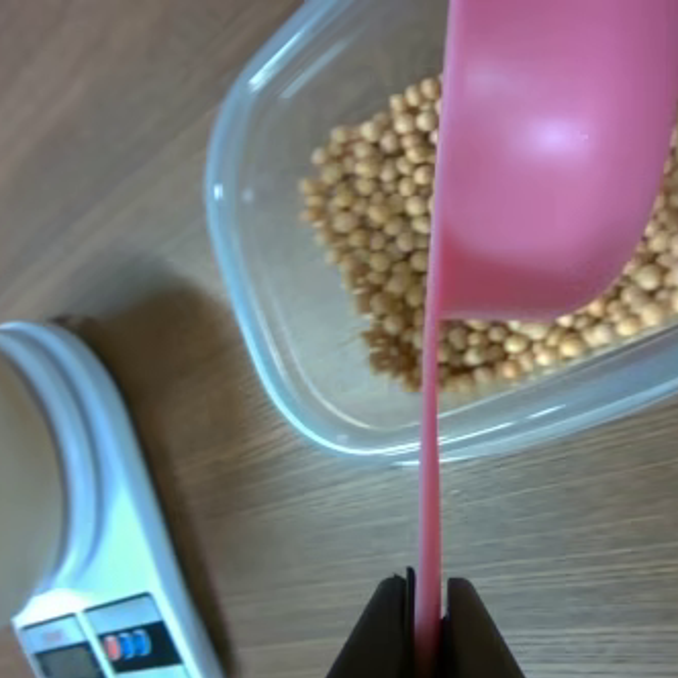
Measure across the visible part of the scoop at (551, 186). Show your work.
True span ≈ 3.3 cm
Edge pixels: (435, 178), (655, 195)
Span in pixels = √((655 − 435)² + (195 − 178)²) = 221 px
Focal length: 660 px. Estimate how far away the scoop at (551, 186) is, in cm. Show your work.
Distance from the camera = focal length × true span / span in pixels = 660 × 3.3 / 221 = 9.9 cm
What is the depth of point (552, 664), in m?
0.233
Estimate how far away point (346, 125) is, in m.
0.197
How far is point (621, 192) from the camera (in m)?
0.098
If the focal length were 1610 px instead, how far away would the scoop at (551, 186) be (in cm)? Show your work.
Distance from the camera = focal length × true span / span in pixels = 1610 × 3.3 / 221 = 24.0 cm
